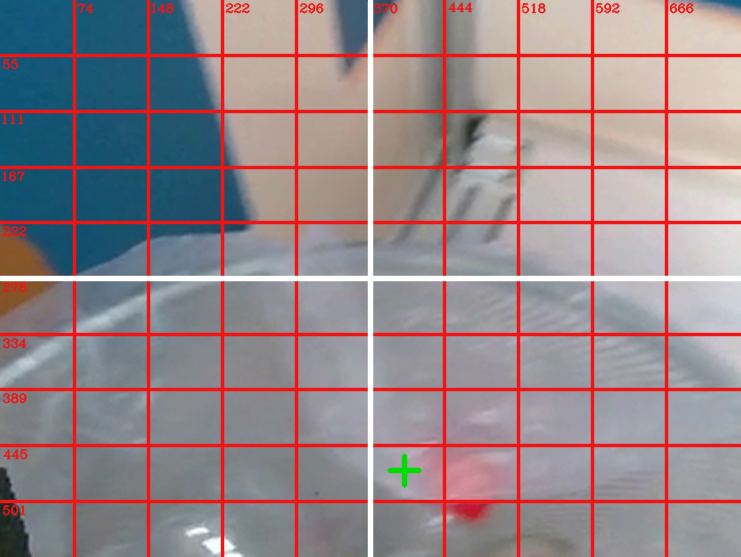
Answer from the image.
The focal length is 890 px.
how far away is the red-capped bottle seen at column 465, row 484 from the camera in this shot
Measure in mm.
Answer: 260
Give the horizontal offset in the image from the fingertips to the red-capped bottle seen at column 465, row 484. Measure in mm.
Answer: right: 6
